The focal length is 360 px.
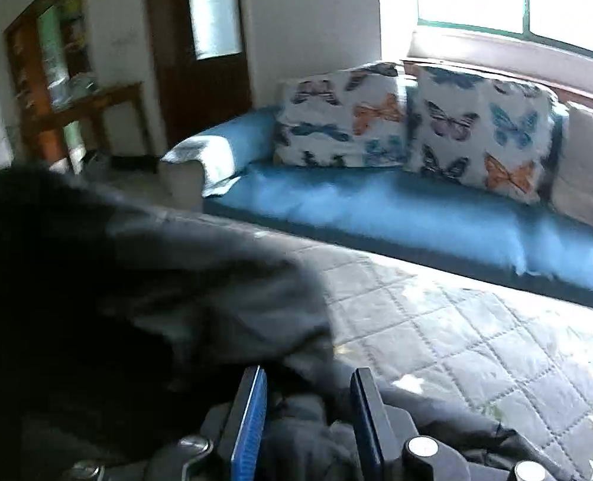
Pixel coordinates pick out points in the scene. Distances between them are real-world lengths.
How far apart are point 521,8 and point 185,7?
227.2 cm

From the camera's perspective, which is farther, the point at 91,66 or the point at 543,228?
the point at 91,66

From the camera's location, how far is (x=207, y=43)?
7.536 feet

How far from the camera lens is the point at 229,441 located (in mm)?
73

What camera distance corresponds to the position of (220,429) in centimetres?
8.0

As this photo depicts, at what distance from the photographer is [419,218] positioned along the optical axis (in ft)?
3.839

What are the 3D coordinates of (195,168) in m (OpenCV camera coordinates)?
(-0.399, -0.290, 1.389)

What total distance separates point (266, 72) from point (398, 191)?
1193 mm

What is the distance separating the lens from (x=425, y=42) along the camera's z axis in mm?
1936

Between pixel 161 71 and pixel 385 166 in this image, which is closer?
pixel 385 166

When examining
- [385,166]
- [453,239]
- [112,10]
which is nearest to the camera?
[453,239]

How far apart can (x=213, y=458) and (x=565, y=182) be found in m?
1.593

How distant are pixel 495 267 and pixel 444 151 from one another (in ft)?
2.170

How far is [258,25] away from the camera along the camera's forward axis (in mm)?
1872

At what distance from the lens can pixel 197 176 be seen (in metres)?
1.405

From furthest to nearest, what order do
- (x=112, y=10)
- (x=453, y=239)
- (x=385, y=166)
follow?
(x=112, y=10) > (x=385, y=166) > (x=453, y=239)

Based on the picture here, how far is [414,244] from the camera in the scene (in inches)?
41.40

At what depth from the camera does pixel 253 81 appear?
6.817 feet

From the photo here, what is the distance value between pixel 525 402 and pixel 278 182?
1.365m

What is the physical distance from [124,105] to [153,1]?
906mm

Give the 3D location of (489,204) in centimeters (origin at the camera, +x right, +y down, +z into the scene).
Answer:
(72.5, -15.2, 124.1)

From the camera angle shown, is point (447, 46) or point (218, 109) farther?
point (218, 109)

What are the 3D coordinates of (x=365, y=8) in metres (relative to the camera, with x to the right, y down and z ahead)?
(0.332, -1.192, 1.557)
